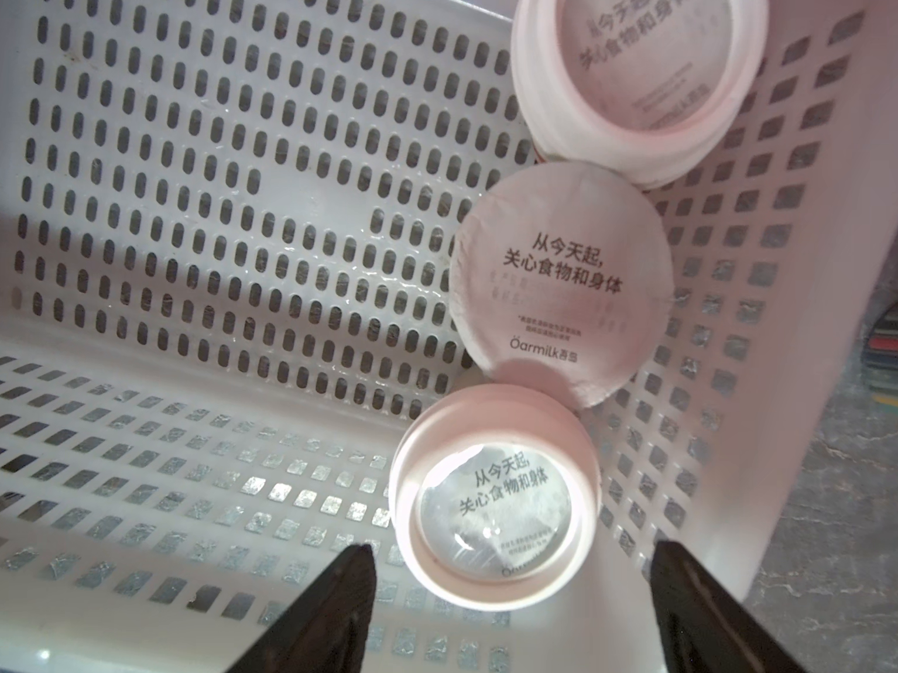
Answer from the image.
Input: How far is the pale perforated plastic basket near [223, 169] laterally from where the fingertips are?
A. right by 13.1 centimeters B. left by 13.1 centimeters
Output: B
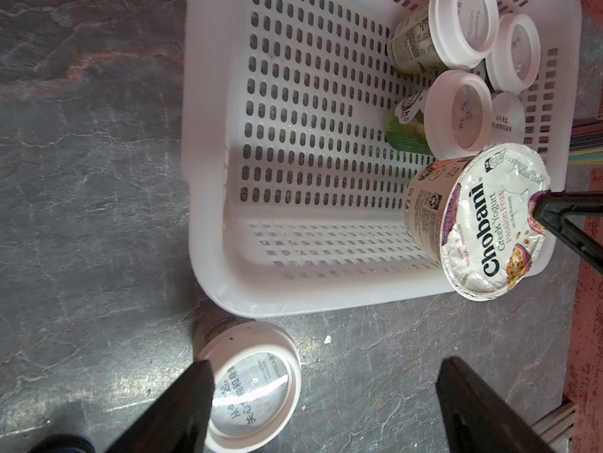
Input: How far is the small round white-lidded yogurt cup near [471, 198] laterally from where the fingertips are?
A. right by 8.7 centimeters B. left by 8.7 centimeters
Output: A
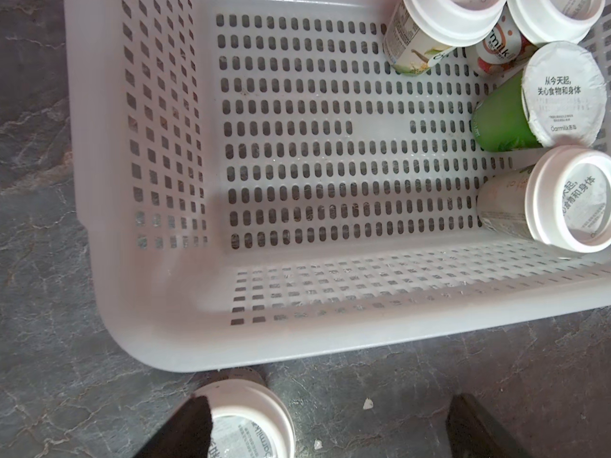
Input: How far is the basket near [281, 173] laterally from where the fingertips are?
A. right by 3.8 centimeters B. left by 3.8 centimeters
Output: B
